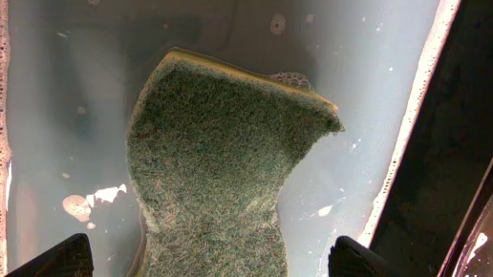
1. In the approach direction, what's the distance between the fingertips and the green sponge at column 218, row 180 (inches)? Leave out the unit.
1.0
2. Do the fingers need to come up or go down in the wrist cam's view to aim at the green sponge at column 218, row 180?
up
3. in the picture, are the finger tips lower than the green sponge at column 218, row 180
yes
